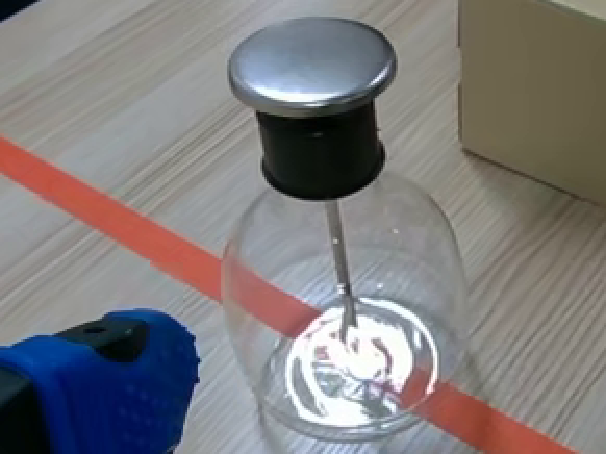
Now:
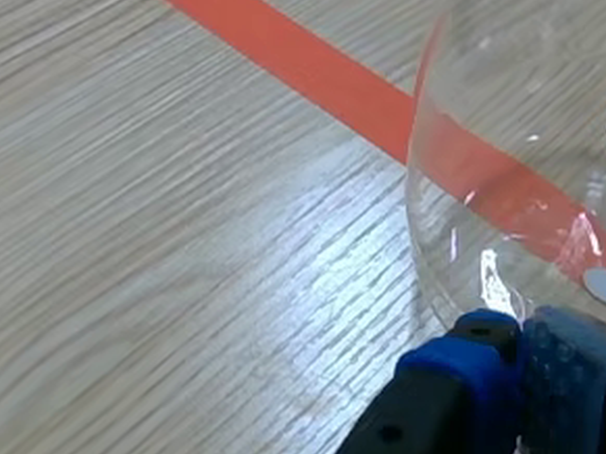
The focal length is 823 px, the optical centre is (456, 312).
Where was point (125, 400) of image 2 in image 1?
out of view
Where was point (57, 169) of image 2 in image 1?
hidden
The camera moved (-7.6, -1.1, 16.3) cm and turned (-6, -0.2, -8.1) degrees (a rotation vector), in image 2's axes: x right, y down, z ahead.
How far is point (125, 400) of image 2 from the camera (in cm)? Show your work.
Same point in image 1: out of view, so can't triangulate
Estimated depth ≈ 17.2 cm
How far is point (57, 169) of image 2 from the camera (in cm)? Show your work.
Same point in image 1: hidden, so can't triangulate
Estimated depth ≈ 20.5 cm
